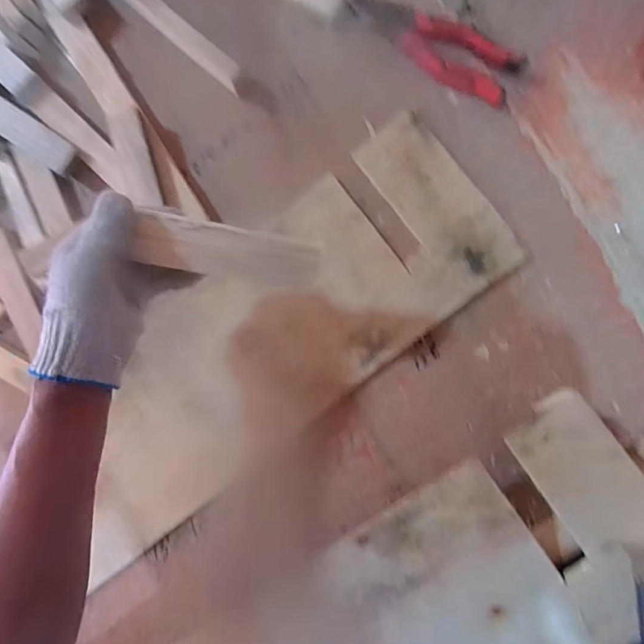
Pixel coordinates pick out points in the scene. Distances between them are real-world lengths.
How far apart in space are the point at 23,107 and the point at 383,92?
0.393 meters

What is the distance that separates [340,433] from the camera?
43.5 cm

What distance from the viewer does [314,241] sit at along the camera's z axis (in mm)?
426

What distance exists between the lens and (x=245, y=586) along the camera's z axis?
1.410 feet

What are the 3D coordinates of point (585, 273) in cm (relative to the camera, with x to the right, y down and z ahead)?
(27.3, -5.1, 43.1)

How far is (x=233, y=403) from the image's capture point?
441 millimetres

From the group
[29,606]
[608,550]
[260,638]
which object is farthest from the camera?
[260,638]

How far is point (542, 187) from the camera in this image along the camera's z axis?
0.435 meters

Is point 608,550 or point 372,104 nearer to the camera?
point 608,550

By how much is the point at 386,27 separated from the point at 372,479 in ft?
1.549

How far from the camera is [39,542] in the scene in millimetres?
281

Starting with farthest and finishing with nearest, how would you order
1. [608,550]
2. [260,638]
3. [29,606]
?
[260,638], [608,550], [29,606]

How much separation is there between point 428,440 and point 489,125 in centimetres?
34.0

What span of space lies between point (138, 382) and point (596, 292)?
50.3cm

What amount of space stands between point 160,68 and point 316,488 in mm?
494

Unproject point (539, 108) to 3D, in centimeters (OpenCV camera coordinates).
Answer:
(22.9, -22.7, 43.8)

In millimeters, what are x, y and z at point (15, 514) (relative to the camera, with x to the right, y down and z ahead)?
(-211, 132, 270)

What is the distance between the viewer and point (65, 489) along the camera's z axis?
0.969ft

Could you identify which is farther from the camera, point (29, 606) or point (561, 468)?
point (561, 468)

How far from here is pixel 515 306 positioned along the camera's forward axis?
0.437 metres

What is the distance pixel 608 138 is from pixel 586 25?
0.406 feet

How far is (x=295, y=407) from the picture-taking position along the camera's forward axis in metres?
0.440
